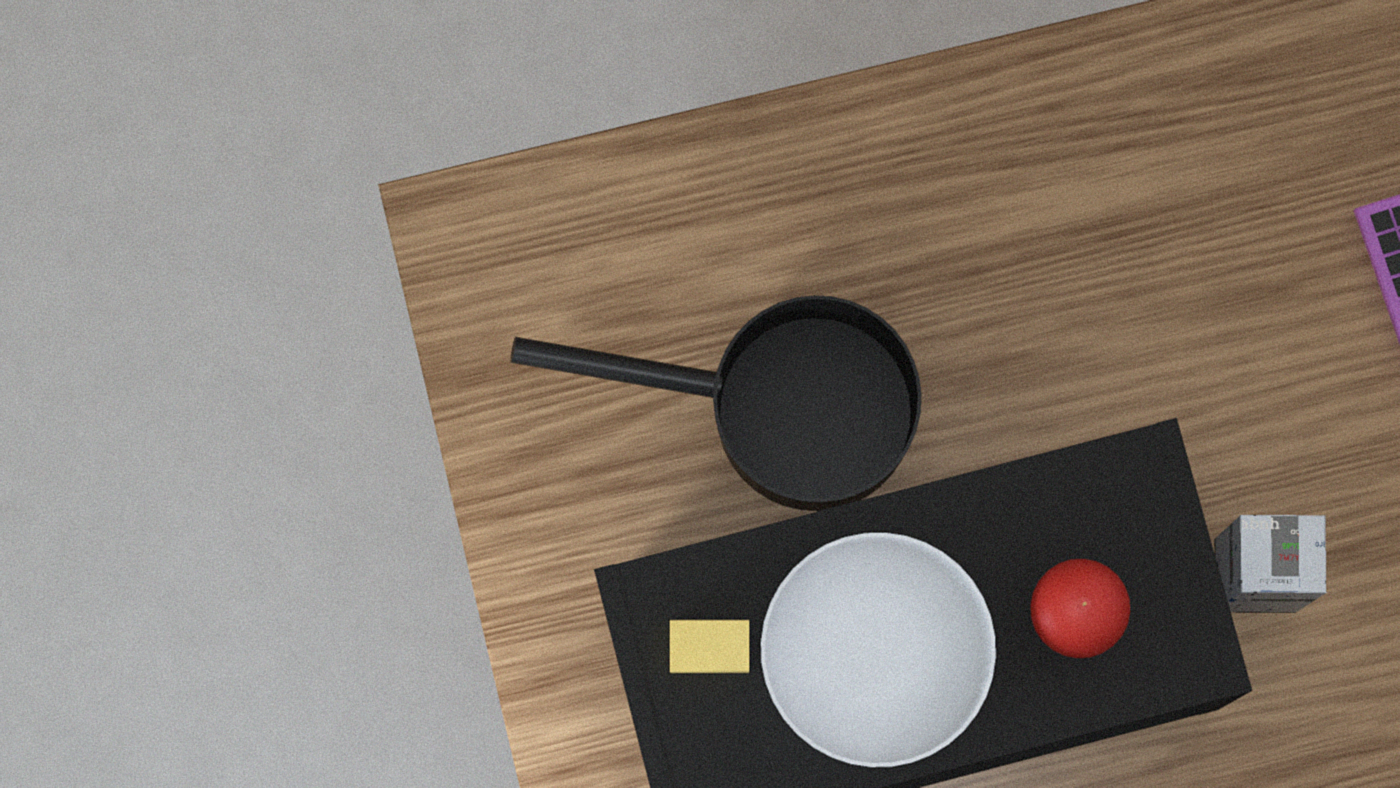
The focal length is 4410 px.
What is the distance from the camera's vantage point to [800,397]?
3.687 m

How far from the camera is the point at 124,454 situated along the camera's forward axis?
4317 mm

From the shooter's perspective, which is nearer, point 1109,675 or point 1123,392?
point 1109,675

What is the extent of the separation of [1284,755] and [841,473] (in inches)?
17.09

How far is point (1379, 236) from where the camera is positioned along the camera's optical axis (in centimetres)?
368.9

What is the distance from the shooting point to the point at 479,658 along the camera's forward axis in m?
4.289

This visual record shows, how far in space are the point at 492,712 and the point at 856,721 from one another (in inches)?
37.01

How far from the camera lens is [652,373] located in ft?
11.775

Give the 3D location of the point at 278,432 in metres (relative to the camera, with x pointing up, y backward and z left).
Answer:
(-0.038, -4.319, 0.412)

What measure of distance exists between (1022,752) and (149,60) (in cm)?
126.0

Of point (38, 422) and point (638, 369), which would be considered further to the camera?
point (38, 422)

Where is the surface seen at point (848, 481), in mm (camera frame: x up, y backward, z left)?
(-73, -3677, -124)

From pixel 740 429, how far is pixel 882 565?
0.314 metres

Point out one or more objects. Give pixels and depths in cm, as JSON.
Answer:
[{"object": "box", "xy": [1272, 562], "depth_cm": 347.7}, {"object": "bowl", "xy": [878, 649], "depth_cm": 341.3}]

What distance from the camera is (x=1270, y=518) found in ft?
11.424

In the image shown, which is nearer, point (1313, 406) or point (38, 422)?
point (1313, 406)

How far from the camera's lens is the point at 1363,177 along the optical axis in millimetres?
3713

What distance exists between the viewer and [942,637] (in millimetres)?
3410
